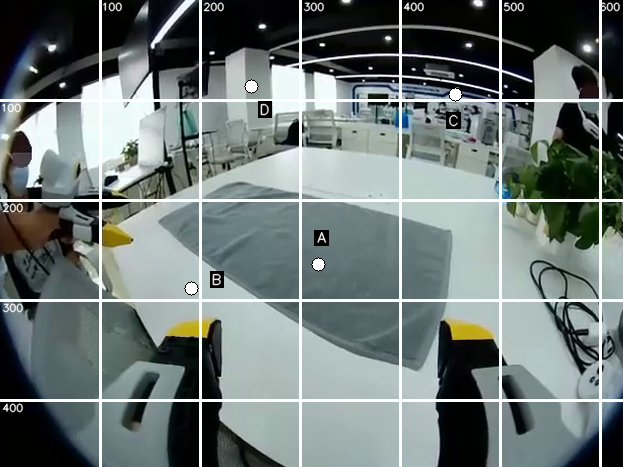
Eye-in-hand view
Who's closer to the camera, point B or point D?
point B
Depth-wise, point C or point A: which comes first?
point A
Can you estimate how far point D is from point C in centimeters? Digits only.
587.6
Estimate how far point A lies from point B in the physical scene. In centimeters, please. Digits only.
23.0
